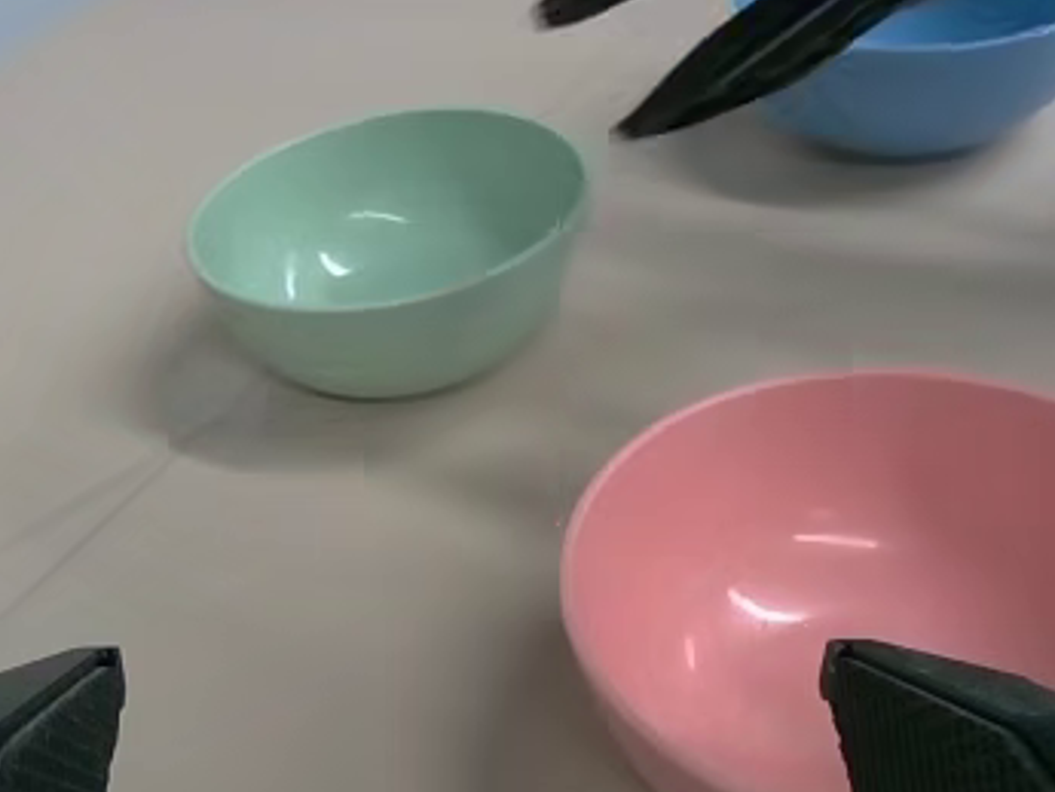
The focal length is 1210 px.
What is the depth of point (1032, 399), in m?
0.253
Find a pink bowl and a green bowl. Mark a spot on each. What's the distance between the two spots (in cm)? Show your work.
Pink bowl: pixel (980, 521), depth ≈ 26.8 cm
Green bowl: pixel (380, 255), depth ≈ 42.0 cm
Gap across the image ≈ 16.6 cm
Depth gap = 42.0 − 26.8 = 15.2 cm
Straight-line distance = √(gap across the image² + depth gap²) = √(16.6² + 15.2²) = 22.5 cm
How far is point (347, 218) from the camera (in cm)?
42.8
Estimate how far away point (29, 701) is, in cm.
8.4
